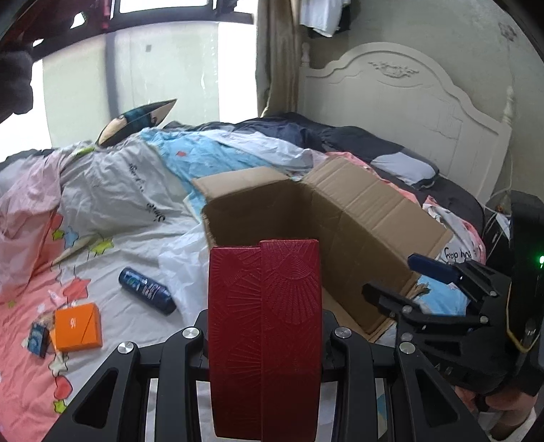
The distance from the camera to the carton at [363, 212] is 11 in.
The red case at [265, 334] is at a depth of 2 in.
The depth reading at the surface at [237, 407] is 2 in.
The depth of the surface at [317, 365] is 2 in.
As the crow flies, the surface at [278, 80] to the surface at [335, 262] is 57 in.
